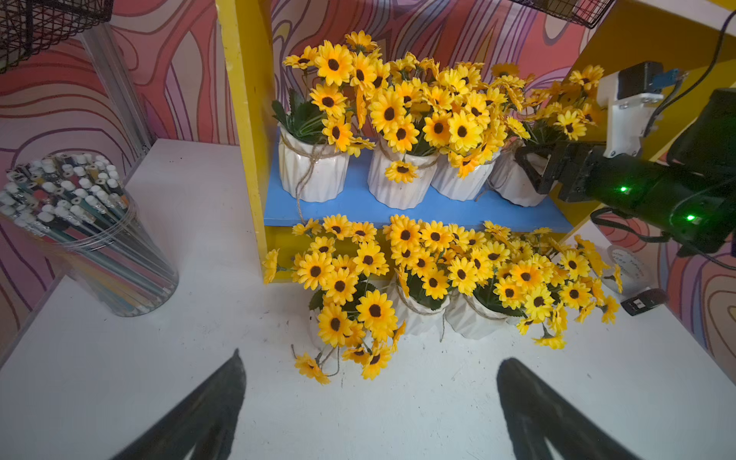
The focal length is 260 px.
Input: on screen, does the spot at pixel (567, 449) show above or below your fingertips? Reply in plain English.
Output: In the picture, the spot at pixel (567, 449) is below the fingertips.
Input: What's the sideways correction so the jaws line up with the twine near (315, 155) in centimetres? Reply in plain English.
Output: The lateral move that lines the hand up with the twine near (315, 155) is 6.1 cm to the left.
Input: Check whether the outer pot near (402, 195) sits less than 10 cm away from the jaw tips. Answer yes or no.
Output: No
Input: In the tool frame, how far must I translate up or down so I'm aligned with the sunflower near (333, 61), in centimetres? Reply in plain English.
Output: The gripper's vertical error to the sunflower near (333, 61), expressed in its own frame, is 10.8 cm up.
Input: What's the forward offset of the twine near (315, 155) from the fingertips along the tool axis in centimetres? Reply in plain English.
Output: The fingertips would come level with the twine near (315, 155) after a forward move of 23.3 cm.
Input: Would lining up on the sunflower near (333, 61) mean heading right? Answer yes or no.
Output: No
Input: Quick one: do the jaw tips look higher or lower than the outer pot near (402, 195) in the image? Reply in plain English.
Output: The jaw tips are lower in the image.
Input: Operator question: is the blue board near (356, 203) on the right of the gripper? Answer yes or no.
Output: No
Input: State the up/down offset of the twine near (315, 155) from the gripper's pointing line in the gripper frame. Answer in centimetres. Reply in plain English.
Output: Aligning the fingers with the twine near (315, 155), as seen in the wrist camera, takes a vertical move of 2.3 cm up.
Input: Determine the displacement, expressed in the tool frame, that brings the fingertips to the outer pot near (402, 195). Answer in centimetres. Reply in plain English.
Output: Using the gripper's own axes, the move from the fingertips to the outer pot near (402, 195) is 4.5 cm to the right, 3.4 cm down and 26.5 cm forward.
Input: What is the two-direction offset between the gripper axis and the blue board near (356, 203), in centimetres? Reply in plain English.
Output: The in-plane displacement from the gripper axis to the blue board near (356, 203) amounts to 1.8 cm to the left and 4.8 cm down.
